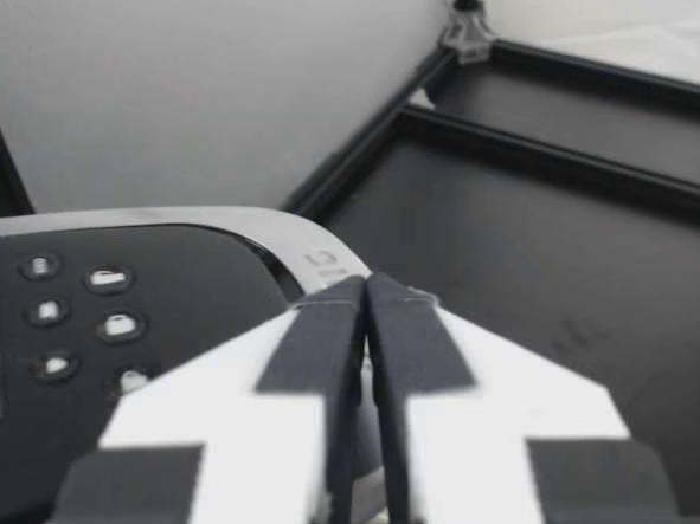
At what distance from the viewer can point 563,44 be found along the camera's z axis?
75.8 cm

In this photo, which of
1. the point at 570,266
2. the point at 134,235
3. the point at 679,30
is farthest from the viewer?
the point at 679,30

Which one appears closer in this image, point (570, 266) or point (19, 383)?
point (19, 383)

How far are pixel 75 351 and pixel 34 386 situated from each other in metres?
0.010

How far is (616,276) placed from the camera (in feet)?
1.786

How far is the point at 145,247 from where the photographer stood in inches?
6.89

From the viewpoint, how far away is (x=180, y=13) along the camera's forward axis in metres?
0.428

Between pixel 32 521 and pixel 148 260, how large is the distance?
0.211 feet

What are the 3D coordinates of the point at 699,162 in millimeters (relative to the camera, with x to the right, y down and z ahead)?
(288, -82, 615)

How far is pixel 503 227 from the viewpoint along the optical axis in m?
0.583

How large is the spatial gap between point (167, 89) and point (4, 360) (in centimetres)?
32.2

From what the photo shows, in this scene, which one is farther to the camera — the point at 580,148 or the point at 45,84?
the point at 580,148

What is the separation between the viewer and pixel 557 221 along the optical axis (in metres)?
0.586

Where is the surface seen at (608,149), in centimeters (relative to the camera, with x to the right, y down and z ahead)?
(21.7, -9.5, 63.1)

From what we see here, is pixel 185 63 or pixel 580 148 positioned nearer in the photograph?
pixel 185 63

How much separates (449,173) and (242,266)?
0.475 m

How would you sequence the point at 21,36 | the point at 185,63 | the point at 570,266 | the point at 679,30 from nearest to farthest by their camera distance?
the point at 21,36 < the point at 185,63 < the point at 570,266 < the point at 679,30

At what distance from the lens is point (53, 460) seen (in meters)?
0.131

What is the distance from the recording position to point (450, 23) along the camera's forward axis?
70.8 centimetres

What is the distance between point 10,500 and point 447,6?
65.4cm

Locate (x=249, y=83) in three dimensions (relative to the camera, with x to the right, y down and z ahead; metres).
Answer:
(-0.067, -0.119, 0.505)

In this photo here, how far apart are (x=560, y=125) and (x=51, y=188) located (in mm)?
437

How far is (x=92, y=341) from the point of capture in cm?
15.1
